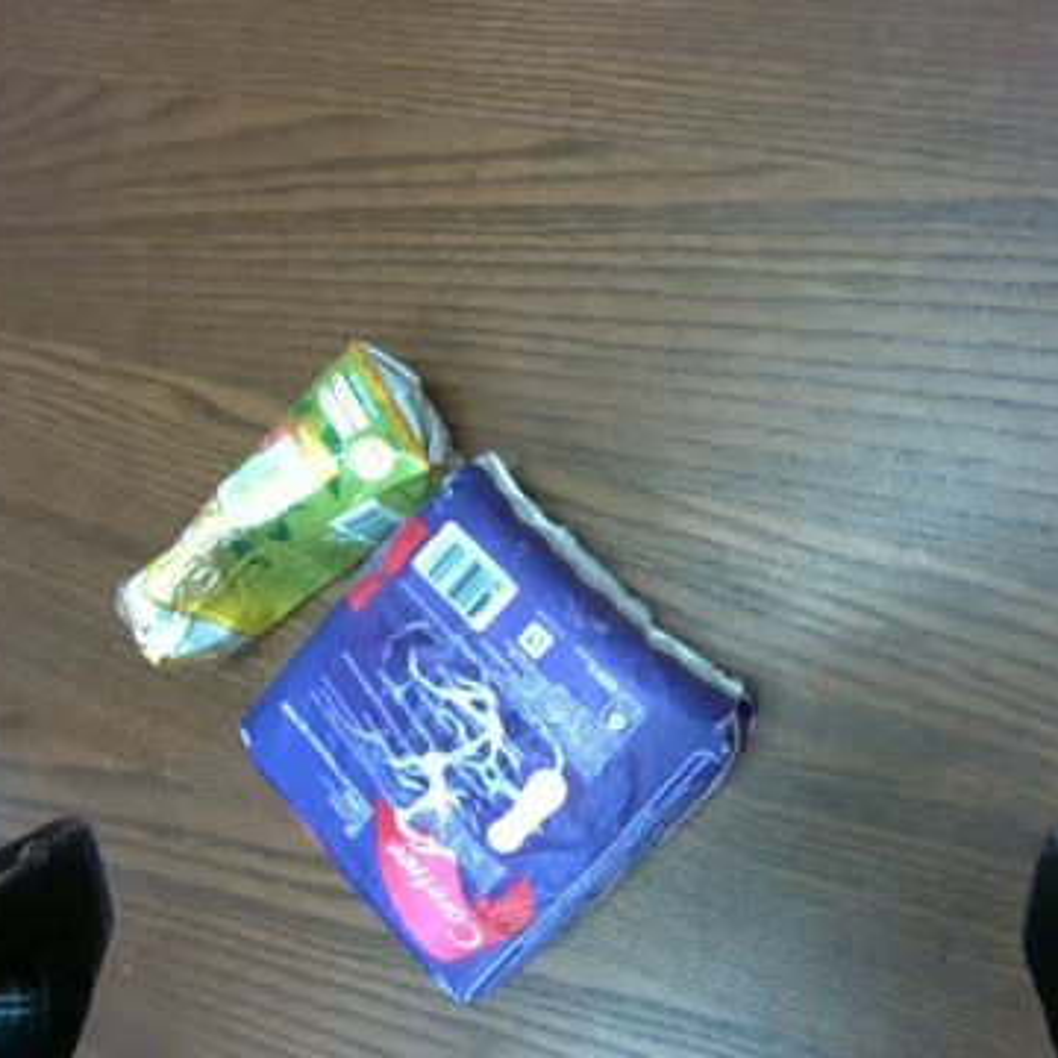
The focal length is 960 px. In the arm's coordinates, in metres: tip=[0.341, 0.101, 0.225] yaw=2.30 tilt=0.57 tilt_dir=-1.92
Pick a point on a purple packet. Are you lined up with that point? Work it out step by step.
Purple packet: at (486, 733)
Going straight down, the gripper lands at: (773, 674)
Error right in the picture ≈ -0.080 m
Error up in the picture ≈ -0.014 m
Picture right, in the arm's axes = (cos(yaw), sin(yaw)) = (cos(2.30), sin(2.30)) = (-0.666, 0.746)
Picture up, in the arm's axes = (-sin(yaw), cos(yaw)) = (-0.746, -0.666)
Move = error right * picture right + error up * picture up = -0.080 * (-0.666, 0.746) + (-0.014) * (-0.746, -0.666) = (0.064, -0.050) m
New position = tip + move = (0.341, 0.101) + (0.064, -0.050) = (0.405, 0.051) m
Length of the move = sqrt(0.064^2 + (-0.050)^2) = 0.081 m
Lined up (within 0.02 m)? 0.081 >= 0.02, so no
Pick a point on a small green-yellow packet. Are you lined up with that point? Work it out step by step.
Small green-yellow packet: at (280, 506)
Going straight down, the gripper lands at: (773, 674)
Error right in the picture ≈ -0.155 m
Error up in the picture ≈ 0.056 m
Picture right, in the arm's axes = (cos(yaw), sin(yaw)) = (cos(2.30), sin(2.30)) = (-0.666, 0.746)
Picture up, in the arm's axes = (-sin(yaw), cos(yaw)) = (-0.746, -0.666)
Move = error right * picture right + error up * picture up = -0.155 * (-0.666, 0.746) + 0.056 * (-0.746, -0.666) = (0.061, -0.153) m
New position = tip + move = (0.341, 0.101) + (0.061, -0.153) = (0.402, -0.052) m
Length of the move = sqrt(0.061^2 + (-0.153)^2) = 0.165 m
Lined up (within 0.02 m)? 0.165 >= 0.02, so no
